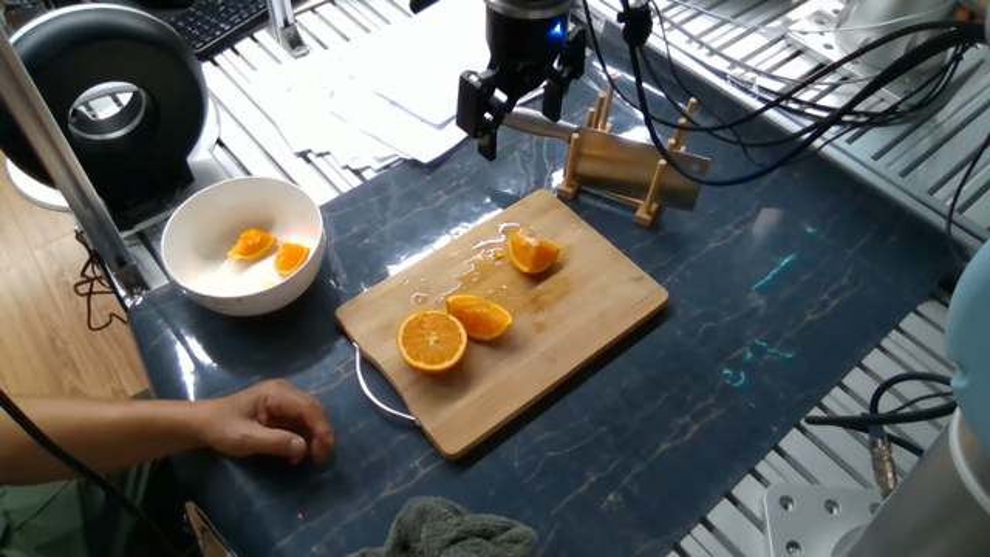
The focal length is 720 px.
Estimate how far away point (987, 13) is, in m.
0.363
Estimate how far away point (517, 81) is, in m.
0.668
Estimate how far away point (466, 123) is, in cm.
68.0
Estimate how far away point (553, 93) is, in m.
0.743
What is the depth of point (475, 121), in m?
0.667
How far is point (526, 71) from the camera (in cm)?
66.5
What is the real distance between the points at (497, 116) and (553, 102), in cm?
9.3
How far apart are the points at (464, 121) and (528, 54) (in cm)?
9.0
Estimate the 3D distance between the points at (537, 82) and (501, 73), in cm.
5.5
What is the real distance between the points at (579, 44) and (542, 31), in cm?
9.4
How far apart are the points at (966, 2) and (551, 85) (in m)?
0.417
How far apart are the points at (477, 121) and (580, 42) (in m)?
0.135
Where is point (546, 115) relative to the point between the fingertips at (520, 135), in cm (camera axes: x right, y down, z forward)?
2.9, -2.5, 1.9
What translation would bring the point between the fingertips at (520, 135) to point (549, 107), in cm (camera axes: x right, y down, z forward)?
3.1, -3.1, 0.8
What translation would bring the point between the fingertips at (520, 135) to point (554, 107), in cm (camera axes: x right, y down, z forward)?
3.6, -3.0, 0.2
